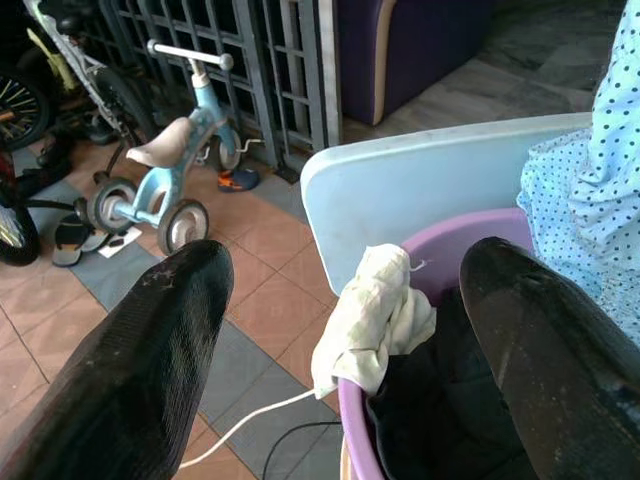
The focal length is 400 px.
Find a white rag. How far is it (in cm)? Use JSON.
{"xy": [375, 315], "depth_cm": 31.2}
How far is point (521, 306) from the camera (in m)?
0.07
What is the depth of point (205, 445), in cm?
83.0
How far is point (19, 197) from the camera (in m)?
1.17
